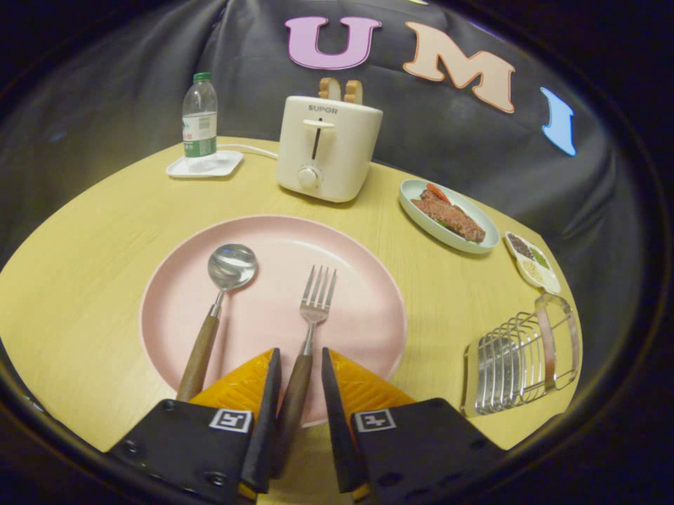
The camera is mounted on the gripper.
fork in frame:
yes
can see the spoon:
yes
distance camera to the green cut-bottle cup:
can't see any green cut-bottle cup
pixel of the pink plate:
column 359, row 330
